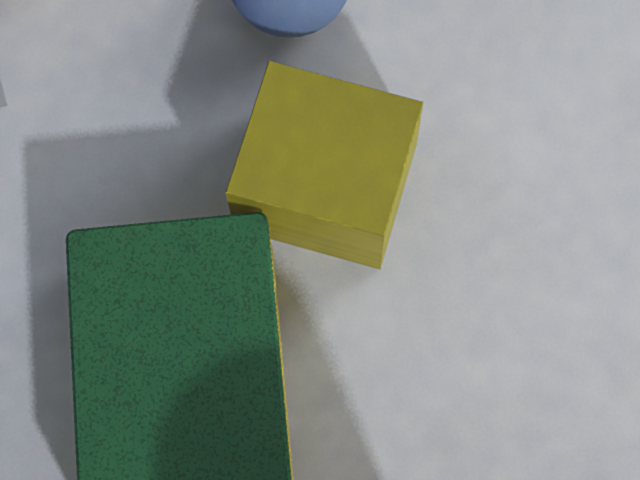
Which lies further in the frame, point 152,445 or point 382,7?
point 382,7

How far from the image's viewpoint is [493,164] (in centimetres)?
47.3

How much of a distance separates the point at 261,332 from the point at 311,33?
11.1 centimetres

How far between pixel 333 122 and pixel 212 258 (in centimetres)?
5.7

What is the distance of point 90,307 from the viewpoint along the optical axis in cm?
42.3

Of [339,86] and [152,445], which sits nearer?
[152,445]

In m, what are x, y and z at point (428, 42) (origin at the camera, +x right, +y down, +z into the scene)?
(0.038, -0.069, 0.485)

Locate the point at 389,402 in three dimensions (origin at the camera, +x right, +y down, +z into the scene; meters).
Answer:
(0.022, 0.053, 0.451)

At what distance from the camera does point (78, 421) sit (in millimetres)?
414

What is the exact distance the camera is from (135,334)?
0.42 m

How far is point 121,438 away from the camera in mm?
412

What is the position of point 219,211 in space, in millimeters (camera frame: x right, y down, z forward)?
(-34, -10, 469)

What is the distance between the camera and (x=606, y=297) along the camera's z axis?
459 millimetres

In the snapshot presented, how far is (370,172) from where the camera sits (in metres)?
0.43

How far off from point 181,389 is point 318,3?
5.30 inches

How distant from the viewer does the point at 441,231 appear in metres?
0.47

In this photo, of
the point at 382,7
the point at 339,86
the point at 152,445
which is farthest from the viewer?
the point at 382,7

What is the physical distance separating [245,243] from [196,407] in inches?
2.07

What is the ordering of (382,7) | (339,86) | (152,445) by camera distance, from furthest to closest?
(382,7), (339,86), (152,445)

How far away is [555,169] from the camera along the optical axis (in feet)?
1.55

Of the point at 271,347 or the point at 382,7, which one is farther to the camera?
the point at 382,7

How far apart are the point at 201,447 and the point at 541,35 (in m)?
0.19
